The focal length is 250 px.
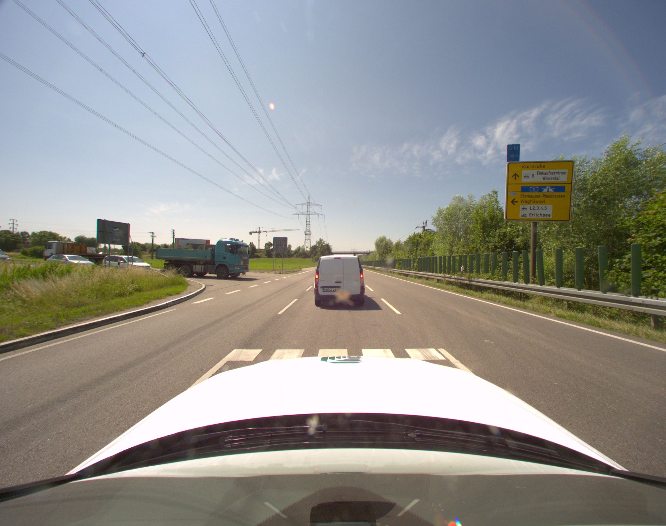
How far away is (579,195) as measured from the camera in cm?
1004

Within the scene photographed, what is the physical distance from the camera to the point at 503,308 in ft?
26.2

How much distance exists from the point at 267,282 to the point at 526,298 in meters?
15.8

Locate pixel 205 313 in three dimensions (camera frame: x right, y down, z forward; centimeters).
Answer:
(-402, 155, 758)

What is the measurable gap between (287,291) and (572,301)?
11331 millimetres

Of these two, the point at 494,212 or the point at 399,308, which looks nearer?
the point at 399,308

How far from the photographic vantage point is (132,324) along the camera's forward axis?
20.7 ft

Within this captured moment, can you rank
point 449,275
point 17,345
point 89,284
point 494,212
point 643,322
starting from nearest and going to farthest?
point 17,345 < point 643,322 < point 89,284 < point 449,275 < point 494,212

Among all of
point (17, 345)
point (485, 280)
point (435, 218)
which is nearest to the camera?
point (17, 345)

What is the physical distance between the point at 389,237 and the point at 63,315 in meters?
54.6

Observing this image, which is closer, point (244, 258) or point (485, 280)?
point (485, 280)

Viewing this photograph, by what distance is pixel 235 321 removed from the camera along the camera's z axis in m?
6.48

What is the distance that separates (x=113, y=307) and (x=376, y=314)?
7.81 meters

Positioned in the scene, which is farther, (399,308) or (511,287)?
(511,287)

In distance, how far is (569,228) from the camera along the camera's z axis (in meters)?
11.7

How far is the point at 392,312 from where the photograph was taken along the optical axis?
7.50 meters

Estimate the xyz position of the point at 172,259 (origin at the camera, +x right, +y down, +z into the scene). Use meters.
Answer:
(-14.36, -0.14, 21.66)

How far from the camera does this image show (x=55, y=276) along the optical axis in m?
8.48

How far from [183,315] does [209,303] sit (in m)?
1.97

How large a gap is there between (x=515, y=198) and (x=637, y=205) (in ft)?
12.1

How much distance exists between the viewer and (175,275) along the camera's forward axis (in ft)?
47.0

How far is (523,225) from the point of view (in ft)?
43.3

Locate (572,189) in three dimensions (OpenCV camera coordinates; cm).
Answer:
(972, -293, 1031)
